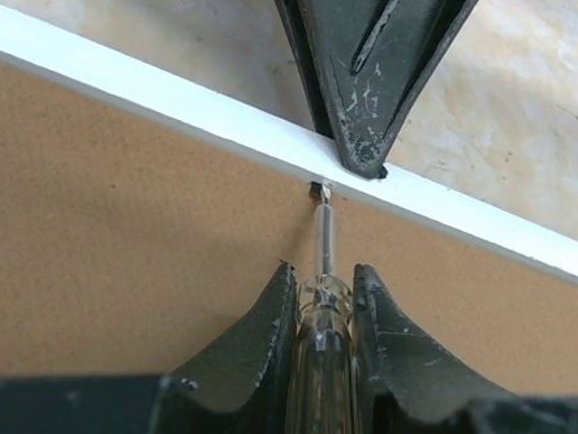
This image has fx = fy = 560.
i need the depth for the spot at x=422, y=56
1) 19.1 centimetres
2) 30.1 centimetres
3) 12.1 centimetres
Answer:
1
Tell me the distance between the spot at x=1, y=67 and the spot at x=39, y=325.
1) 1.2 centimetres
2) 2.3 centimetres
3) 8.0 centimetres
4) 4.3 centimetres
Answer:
3
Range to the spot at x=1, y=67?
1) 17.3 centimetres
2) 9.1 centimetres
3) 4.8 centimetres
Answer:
1
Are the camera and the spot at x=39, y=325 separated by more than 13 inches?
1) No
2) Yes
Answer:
1
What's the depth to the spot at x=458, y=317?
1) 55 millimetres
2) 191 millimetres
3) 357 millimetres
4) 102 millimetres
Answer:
2
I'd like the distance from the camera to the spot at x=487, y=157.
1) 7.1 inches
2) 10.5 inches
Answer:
2
